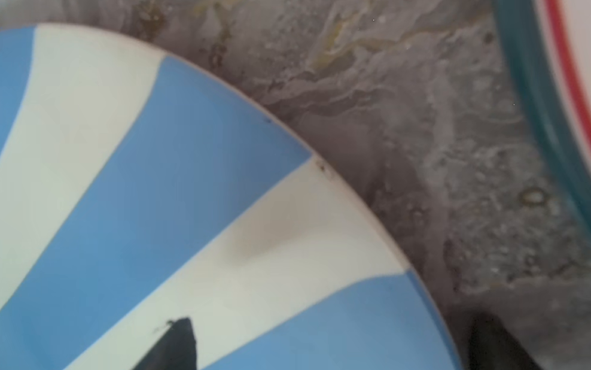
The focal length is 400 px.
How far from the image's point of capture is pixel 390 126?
8.4 centimetres

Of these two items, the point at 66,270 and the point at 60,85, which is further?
the point at 66,270

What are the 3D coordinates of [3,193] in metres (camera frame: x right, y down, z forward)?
(-0.097, 0.001, 0.146)

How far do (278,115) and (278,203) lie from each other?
19mm

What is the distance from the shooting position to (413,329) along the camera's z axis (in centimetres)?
9.6

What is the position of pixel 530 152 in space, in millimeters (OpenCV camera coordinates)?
(46, -6, 74)

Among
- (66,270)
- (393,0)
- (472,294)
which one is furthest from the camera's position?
(66,270)

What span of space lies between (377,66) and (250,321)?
2.95 inches

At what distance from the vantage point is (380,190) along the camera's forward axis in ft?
0.303

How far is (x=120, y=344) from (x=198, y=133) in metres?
0.090

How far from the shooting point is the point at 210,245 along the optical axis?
0.371 feet

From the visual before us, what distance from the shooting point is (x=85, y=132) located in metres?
0.115

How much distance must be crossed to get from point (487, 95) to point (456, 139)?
11 mm

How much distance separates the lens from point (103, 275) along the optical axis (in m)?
0.140

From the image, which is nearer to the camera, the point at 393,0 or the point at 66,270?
the point at 393,0

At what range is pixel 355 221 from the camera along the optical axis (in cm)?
9.1

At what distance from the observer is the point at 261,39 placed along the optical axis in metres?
0.087

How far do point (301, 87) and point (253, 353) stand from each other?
0.242 feet

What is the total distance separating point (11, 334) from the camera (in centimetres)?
18.8

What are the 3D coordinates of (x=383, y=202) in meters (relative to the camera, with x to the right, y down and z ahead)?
(0.021, 0.003, 0.094)

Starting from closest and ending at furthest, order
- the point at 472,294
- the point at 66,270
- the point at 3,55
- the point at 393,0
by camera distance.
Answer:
1. the point at 393,0
2. the point at 472,294
3. the point at 3,55
4. the point at 66,270
